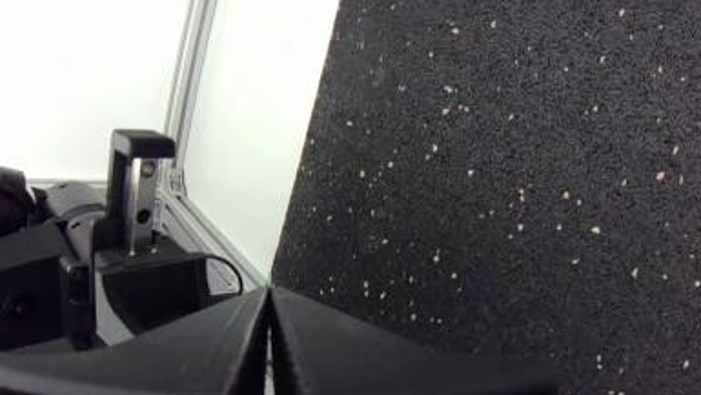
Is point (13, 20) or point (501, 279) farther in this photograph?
point (13, 20)

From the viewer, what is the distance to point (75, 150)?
2.051 feet

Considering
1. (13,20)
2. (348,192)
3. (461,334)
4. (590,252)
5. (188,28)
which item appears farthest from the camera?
(188,28)

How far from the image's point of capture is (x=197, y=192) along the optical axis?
69.3 cm

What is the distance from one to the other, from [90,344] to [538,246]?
0.931 ft

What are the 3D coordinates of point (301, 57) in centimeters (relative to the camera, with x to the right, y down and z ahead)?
(-5.6, -17.1, 48.3)

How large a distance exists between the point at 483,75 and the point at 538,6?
7.2 cm

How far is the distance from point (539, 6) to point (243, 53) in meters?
0.451

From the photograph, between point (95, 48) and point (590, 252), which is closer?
point (590, 252)

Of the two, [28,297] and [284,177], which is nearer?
[28,297]

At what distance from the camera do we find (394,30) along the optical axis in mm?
365

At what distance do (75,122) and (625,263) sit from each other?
78.4 centimetres

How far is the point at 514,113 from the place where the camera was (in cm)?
28.9

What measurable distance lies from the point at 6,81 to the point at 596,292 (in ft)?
2.666

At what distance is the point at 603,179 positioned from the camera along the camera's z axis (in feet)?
0.793

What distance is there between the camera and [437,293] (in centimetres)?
33.8

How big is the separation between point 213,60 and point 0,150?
1.377ft

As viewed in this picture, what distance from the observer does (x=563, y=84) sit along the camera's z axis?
25.9 cm

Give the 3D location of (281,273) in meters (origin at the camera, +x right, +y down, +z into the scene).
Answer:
(-0.082, 0.093, 0.491)

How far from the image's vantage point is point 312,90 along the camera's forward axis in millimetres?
469

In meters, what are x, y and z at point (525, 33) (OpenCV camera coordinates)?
(0.137, -0.120, 0.276)

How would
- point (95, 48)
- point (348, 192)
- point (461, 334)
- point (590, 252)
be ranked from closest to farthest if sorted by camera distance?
1. point (590, 252)
2. point (461, 334)
3. point (348, 192)
4. point (95, 48)

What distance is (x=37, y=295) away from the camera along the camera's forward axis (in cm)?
13.8
